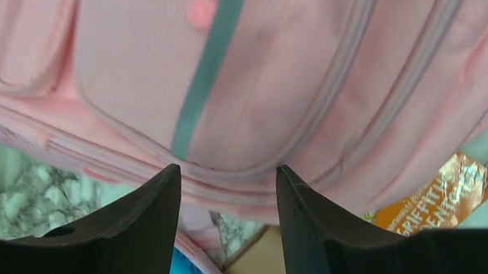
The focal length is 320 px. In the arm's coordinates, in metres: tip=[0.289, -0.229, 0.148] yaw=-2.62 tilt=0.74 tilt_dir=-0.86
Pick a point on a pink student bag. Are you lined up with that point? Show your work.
Pink student bag: pixel (228, 54)
Going straight down, the gripper lands at: (235, 164)
Gap right in the picture: about -0.001 m
Gap up in the picture: about 0.054 m
Picture right, in the arm's axes = (cos(yaw), sin(yaw)) = (cos(-2.62), sin(-2.62)) = (-0.867, -0.498)
Picture up, in the arm's axes = (-sin(yaw), cos(yaw)) = (0.498, -0.867)
Move = gap right * picture right + gap up * picture up = -0.001 * (-0.867, -0.498) + 0.054 * (0.498, -0.867) = (0.028, -0.046) m
Goal = tip + move = (0.289, -0.229) + (0.028, -0.046) = (0.317, -0.275) m
Length of the move = sqrt(0.028^2 + (-0.046)^2) = 0.054 m
Lined up (within 0.02 m)? 0.054 >= 0.02, so no
